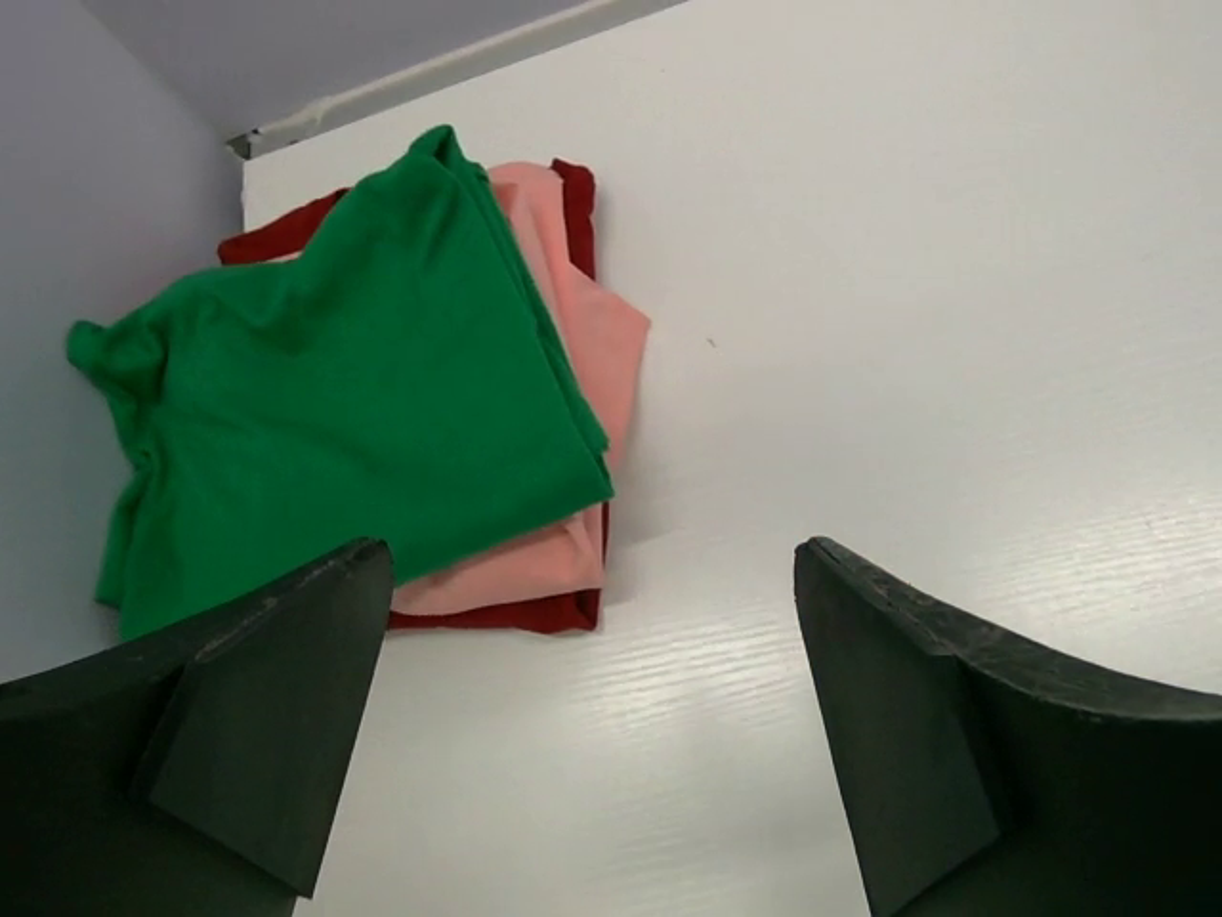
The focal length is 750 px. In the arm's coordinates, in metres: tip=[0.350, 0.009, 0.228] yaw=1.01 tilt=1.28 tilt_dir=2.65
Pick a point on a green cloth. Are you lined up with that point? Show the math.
Green cloth: at (375, 386)
Going straight down, the gripper lands at: (716, 671)
Offset right in the image ≈ -0.140 m
Offset up in the image ≈ 0.123 m
Image right, in the arm's axes = (cos(yaw), sin(yaw)) = (cos(1.01), sin(1.01)) = (0.532, 0.847)
Image up, in the arm's axes = (-sin(yaw), cos(yaw)) = (-0.847, 0.532)
Move = offset right · image right + offset up · image up = -0.140 · (0.532, 0.847) + 0.123 · (-0.847, 0.532) = (-0.179, -0.053) m
Target = tip + move = (0.350, 0.009) + (-0.179, -0.053) = (0.171, -0.044) m
Distance to move = √((-0.179)² + (-0.053)²) = 0.187 m
Lined up (within 0.02 m)? 0.187 ≥ 0.02, so no
